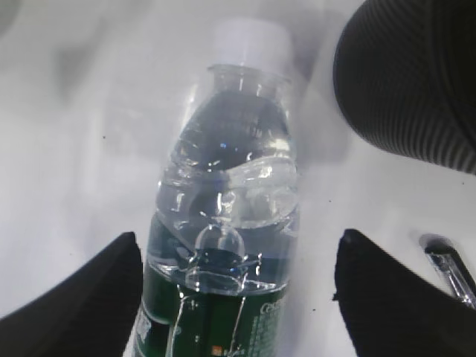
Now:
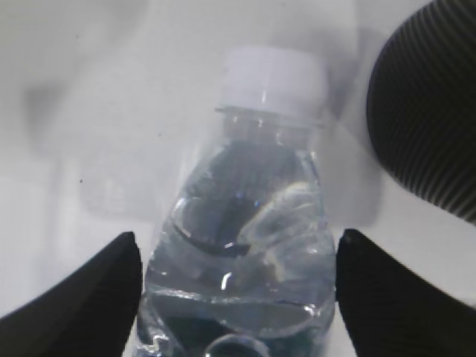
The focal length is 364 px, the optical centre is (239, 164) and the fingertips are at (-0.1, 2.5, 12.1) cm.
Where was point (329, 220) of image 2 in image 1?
[299, 158]
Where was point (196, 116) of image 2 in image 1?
[192, 74]
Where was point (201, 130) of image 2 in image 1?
[196, 86]
